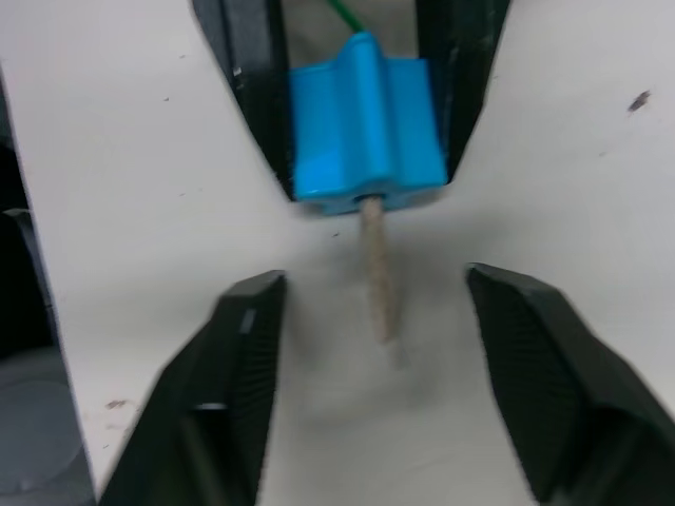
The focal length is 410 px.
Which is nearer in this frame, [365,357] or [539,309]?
[539,309]

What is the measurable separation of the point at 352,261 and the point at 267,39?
0.052m

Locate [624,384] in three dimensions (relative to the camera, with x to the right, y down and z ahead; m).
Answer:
(0.043, 0.020, 0.062)

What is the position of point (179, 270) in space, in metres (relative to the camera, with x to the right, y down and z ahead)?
(-0.038, 0.005, 0.100)

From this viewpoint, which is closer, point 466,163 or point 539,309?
point 539,309

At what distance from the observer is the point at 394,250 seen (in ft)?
0.334

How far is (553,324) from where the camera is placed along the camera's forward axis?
0.225 feet

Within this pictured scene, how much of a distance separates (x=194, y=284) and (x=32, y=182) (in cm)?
4.9

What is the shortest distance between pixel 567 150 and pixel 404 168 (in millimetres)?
50

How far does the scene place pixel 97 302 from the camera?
100 mm

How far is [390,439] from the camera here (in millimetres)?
96

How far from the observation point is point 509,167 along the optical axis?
104 mm

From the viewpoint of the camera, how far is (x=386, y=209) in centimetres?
10.1

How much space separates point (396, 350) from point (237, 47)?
0.073 m

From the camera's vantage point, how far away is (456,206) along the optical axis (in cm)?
10.3

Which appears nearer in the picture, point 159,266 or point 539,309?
point 539,309

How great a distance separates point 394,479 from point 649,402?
0.056 m

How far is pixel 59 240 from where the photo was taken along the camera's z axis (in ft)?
0.330

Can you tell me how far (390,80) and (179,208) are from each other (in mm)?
58

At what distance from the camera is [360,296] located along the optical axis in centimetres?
10.1

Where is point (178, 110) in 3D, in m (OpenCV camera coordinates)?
(-0.040, -0.035, 0.102)
